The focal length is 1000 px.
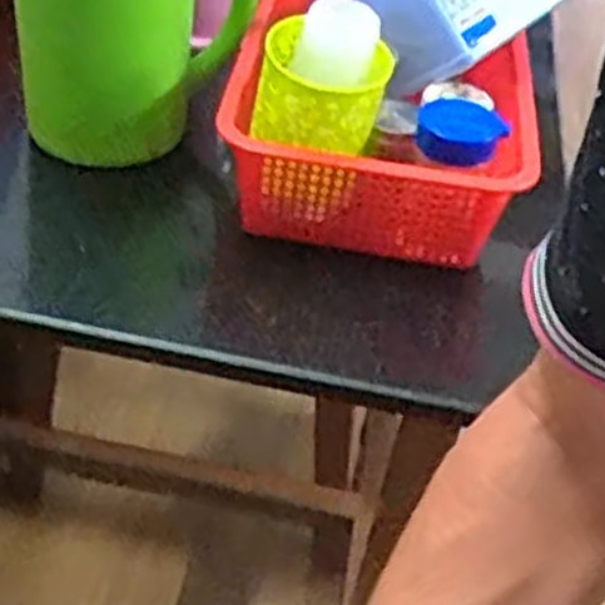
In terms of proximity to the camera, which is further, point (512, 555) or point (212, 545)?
point (212, 545)

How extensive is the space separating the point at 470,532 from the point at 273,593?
37.62 inches

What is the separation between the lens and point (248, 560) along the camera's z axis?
1.318 metres

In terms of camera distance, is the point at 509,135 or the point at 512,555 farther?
the point at 509,135

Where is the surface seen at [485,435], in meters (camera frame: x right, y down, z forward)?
(0.077, 0.056, 0.432)

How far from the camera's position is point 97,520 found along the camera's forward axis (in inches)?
49.53

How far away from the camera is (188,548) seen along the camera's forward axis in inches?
51.01

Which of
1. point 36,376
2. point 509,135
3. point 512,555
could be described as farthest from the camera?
point 36,376

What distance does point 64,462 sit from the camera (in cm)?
123.4

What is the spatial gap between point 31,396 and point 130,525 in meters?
0.220

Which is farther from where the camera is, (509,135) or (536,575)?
(509,135)

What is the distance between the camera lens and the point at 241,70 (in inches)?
28.00

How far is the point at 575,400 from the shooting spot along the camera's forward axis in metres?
0.406

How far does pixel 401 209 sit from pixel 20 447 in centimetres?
70.7

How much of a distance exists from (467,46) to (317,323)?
0.990 feet

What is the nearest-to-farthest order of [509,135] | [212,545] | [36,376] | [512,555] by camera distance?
[512,555]
[509,135]
[36,376]
[212,545]

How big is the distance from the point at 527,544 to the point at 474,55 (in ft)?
1.329

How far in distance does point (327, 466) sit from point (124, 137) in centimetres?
57.5

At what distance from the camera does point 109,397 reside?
123.8cm

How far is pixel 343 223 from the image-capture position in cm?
69.2

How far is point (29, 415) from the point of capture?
1.193m

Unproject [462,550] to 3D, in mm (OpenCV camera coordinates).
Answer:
(65, 101, 418)

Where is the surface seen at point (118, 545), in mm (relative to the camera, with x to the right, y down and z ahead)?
(-234, 308, 1270)
